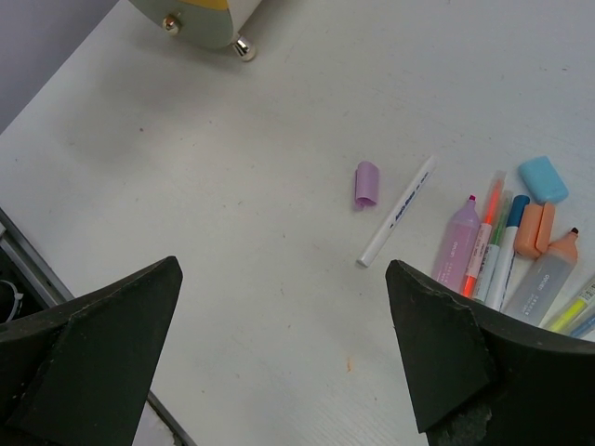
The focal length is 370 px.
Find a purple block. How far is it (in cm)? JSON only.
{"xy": [366, 182], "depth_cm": 34.3}
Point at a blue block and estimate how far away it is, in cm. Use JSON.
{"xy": [543, 179], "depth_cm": 29.9}
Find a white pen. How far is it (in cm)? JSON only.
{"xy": [395, 217], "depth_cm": 33.5}
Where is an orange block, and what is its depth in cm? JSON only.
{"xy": [532, 229], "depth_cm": 28.6}
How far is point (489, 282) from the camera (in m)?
0.293
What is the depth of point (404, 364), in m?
0.127
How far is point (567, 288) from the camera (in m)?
0.281
